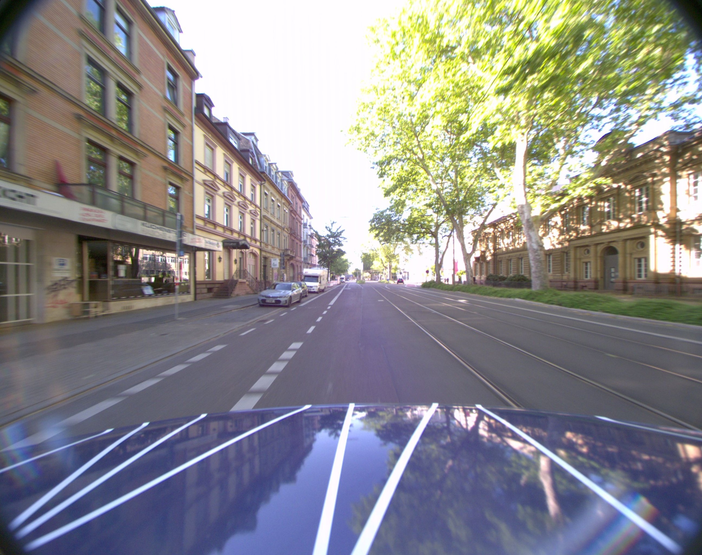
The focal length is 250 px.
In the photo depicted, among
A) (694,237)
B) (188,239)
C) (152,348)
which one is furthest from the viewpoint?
(694,237)

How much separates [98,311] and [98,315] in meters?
1.33

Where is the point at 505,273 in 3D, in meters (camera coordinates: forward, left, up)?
(37.35, -23.17, 0.97)

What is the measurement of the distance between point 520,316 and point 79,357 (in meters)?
13.7

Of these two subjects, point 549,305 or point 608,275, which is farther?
point 608,275

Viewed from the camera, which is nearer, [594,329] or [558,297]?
[594,329]

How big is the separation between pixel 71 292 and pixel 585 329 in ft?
57.9

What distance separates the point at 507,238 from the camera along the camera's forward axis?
37.0 meters

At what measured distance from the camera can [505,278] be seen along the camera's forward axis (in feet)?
113

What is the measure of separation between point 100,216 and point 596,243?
33.2m

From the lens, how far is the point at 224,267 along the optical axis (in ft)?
64.0

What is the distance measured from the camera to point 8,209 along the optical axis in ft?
19.9

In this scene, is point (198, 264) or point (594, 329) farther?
point (198, 264)

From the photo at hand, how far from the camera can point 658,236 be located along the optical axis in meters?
17.6

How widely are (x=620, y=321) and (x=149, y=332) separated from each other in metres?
16.6

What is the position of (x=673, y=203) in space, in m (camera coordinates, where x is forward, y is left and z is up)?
(17.07, -22.22, 5.32)

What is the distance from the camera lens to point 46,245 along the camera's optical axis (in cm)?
827

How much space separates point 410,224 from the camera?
120ft

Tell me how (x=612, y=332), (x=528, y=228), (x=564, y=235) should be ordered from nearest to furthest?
(x=612, y=332)
(x=528, y=228)
(x=564, y=235)

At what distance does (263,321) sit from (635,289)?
1081 inches

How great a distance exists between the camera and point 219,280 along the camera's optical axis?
18.7 m

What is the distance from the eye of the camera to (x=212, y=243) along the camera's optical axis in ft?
48.4

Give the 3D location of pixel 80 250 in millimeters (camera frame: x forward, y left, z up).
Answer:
(10213, 11255, 1231)
